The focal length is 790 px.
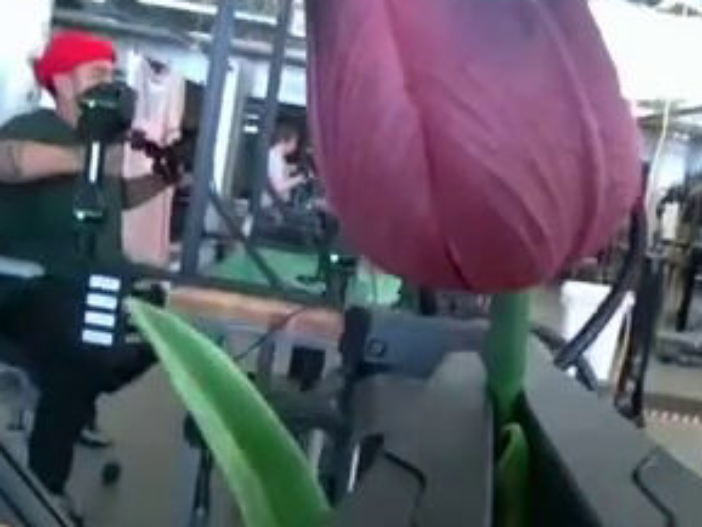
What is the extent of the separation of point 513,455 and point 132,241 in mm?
2082

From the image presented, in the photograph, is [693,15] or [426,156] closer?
[426,156]

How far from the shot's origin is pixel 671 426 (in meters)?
4.282

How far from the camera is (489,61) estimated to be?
0.082 meters

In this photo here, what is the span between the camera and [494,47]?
3.23 inches

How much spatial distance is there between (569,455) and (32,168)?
2205 millimetres

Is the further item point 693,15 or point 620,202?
point 693,15

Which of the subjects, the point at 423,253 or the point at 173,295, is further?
the point at 173,295

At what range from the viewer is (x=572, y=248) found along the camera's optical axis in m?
0.085

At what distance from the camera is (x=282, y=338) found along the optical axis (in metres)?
1.799

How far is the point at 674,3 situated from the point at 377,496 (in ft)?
18.278

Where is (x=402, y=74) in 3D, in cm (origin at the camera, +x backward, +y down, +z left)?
(-8.3, -2.0, -0.5)

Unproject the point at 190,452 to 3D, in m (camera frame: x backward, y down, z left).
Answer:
(-1.850, 0.436, 0.367)

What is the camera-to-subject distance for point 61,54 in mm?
2207

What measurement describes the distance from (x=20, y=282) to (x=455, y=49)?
2.175 meters

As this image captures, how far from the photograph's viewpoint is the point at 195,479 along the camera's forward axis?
72.24 inches

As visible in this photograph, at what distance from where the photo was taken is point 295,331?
1.796m
